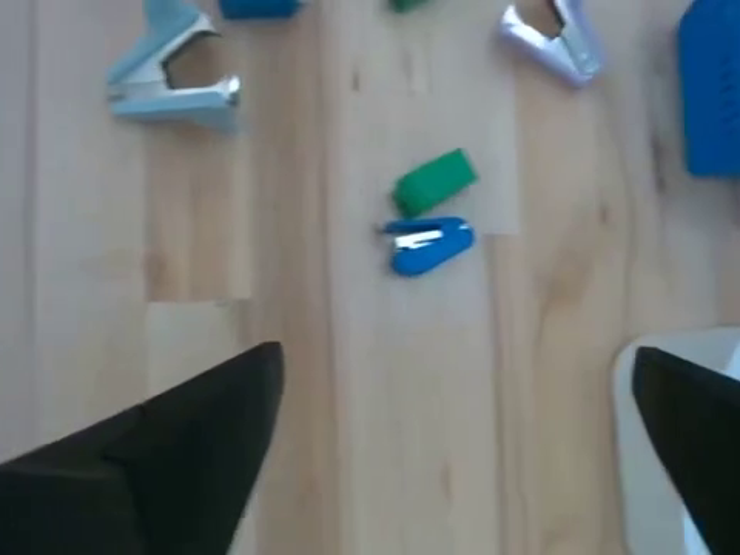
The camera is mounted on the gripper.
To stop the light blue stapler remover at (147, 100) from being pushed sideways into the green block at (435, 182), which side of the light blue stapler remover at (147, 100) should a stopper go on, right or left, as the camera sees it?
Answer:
right
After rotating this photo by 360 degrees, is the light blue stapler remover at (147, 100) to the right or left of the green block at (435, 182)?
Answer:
left
